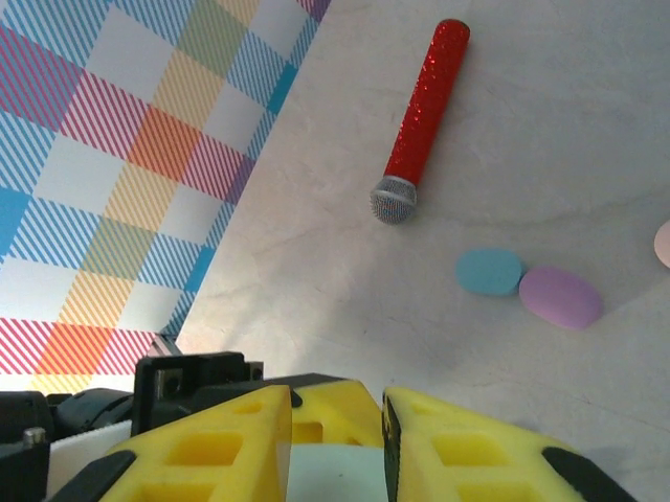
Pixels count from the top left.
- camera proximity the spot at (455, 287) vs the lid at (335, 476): the lid at (335, 476)
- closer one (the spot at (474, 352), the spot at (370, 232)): the spot at (474, 352)
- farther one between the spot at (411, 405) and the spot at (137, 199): the spot at (137, 199)
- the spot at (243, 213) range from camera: 0.65 meters
